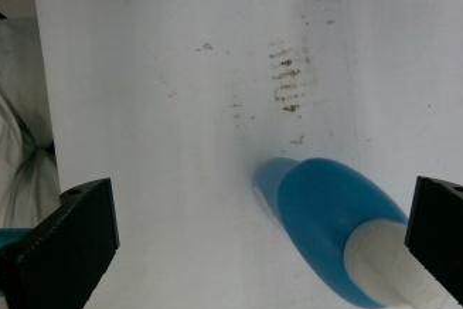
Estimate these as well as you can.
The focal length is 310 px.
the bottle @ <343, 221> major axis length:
8.1 centimeters
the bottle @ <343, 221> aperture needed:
5.0 centimeters
